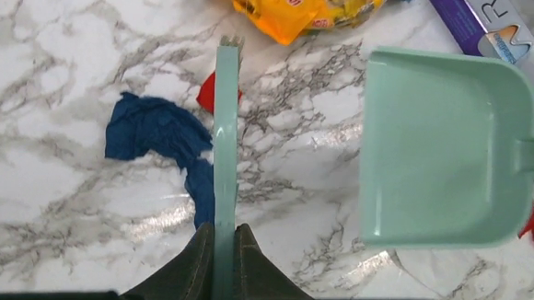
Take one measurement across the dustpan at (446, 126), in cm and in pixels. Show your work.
Real size ≈ 14.0 cm
Endpoints: (446, 54), (446, 246)
Apparent size = 246 − 54 = 192 px
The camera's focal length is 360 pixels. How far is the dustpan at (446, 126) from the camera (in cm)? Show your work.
Depth = focal length × real size / apparent size = 360 × 14.0 / 192 = 26.2 cm
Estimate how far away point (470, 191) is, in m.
0.279
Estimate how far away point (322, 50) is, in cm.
43.6
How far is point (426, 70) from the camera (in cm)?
27.0
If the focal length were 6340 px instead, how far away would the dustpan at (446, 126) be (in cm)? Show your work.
Depth = focal length × real size / apparent size = 6340 × 14.0 / 192 = 462.3 cm
